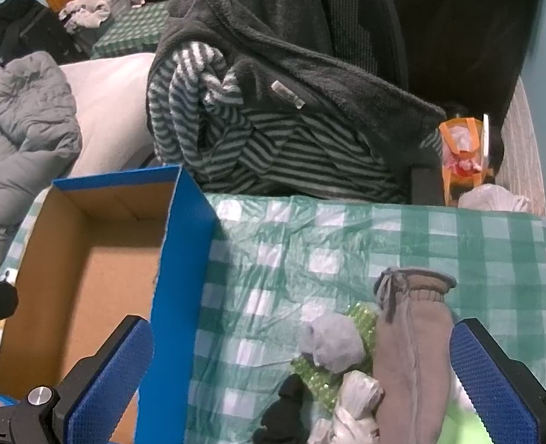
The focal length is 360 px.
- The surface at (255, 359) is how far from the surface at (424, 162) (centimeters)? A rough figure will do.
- About 40 centimetres.
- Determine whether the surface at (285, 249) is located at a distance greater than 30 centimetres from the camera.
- Yes.
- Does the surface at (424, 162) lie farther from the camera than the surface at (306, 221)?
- Yes.
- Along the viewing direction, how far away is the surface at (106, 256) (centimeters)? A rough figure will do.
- About 49 centimetres.
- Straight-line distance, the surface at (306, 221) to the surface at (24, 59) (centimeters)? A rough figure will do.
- About 148 centimetres.
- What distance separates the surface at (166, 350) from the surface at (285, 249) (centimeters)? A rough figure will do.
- About 19 centimetres.
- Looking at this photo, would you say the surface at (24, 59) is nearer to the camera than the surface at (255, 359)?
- No.
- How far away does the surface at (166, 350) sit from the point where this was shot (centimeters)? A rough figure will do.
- About 33 centimetres.
